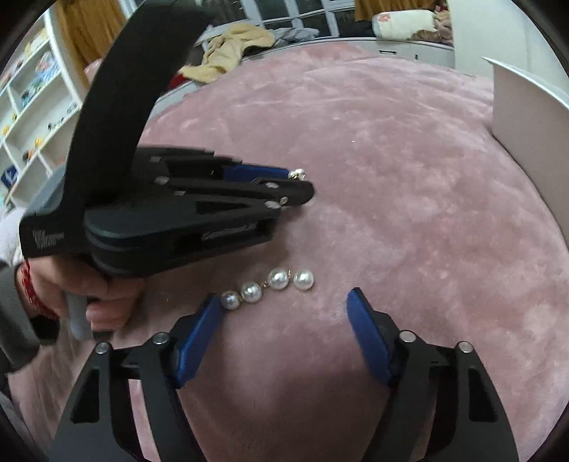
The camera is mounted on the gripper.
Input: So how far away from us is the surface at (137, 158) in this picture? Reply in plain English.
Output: Close to 10.1 centimetres.
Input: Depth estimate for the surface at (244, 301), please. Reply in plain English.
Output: Maybe 11.9 centimetres.
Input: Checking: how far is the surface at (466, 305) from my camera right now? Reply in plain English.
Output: Looks like 7.8 centimetres.
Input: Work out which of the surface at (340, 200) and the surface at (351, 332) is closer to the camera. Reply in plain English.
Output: The surface at (351, 332), by the look of it.
